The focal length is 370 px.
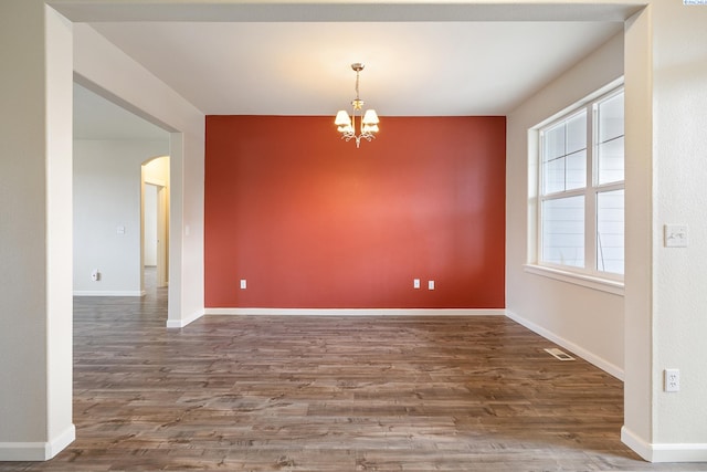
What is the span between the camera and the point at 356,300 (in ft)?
17.3

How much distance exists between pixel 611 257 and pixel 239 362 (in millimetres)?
3523

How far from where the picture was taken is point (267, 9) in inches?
79.5

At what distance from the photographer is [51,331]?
2.02 meters

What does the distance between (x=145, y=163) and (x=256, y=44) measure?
15.6ft

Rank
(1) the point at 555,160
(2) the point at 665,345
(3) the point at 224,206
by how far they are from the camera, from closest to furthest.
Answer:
(2) the point at 665,345 < (1) the point at 555,160 < (3) the point at 224,206

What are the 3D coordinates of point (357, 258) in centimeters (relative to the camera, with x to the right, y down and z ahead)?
(5, 31, 525)

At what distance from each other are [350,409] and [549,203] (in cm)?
335

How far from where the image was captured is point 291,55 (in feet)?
10.9

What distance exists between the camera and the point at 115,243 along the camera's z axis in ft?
22.1

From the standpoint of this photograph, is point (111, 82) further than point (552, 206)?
No

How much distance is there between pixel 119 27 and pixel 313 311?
12.5 ft

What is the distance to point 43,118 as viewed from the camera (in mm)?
1988

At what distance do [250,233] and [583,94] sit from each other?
4.23 meters

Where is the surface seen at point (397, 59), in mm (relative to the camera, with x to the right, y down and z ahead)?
(398, -1610, 3371)

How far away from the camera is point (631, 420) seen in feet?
6.95

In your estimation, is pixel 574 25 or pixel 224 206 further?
pixel 224 206

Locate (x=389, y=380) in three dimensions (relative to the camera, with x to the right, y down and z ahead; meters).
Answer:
(0.29, 1.18, 3.02)

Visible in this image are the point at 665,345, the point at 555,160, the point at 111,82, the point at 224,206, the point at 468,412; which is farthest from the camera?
the point at 224,206

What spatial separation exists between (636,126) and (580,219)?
1.92 m

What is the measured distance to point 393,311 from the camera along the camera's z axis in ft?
17.2

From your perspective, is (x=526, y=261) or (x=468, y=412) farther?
(x=526, y=261)

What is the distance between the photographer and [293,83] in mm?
3961
